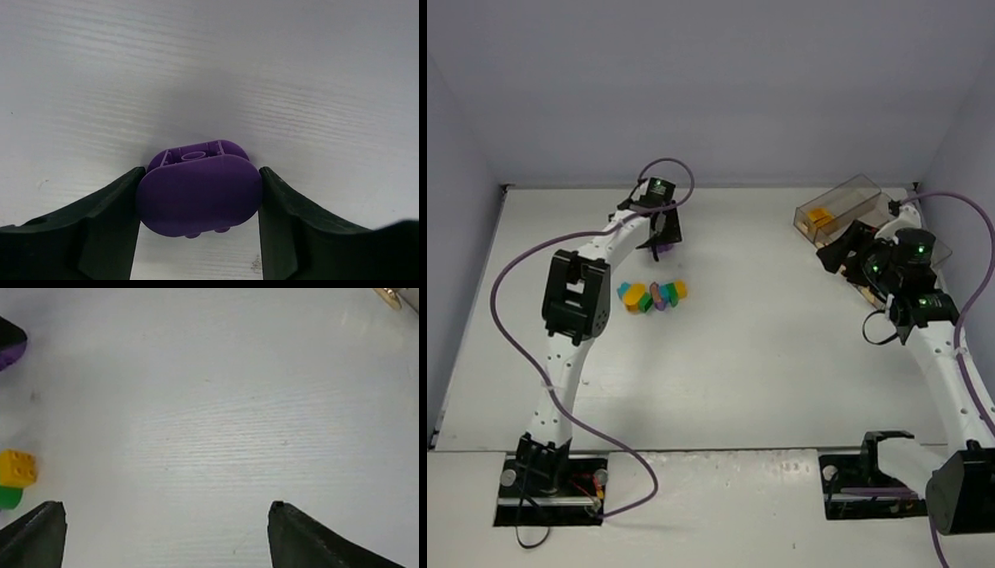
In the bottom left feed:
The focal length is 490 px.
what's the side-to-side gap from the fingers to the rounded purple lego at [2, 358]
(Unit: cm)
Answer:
17.8 centimetres left.
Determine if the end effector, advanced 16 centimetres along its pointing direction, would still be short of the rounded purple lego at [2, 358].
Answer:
Yep.
